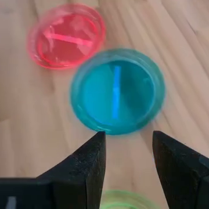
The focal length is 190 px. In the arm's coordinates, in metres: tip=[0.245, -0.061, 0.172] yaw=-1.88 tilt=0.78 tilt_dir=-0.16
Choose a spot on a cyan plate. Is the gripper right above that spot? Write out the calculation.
Cyan plate: pixel (118, 90)
Spot straight below the gripper: (138, 167)
Error right in the picture ≈ -0.030 m
Error up in the picture ≈ 0.129 m
Picture right, in the arm's axes = (cos(yaw), sin(yaw)) = (cos(-1.88), sin(-1.88)) = (-0.304, -0.953)
Picture up, in the arm's axes = (-sin(yaw), cos(yaw)) = (0.953, -0.304)
Move = error right * picture right + error up * picture up = -0.030 * (-0.304, -0.953) + 0.129 * (0.953, -0.304) = (0.132, -0.011) m
New position = tip + move = (0.245, -0.061) + (0.132, -0.011) = (0.377, -0.072) m
Length of the move = sqrt(0.132^2 + (-0.011)^2) = 0.132 m
Lined up (within 0.02 m)? 0.132 >= 0.02, so no
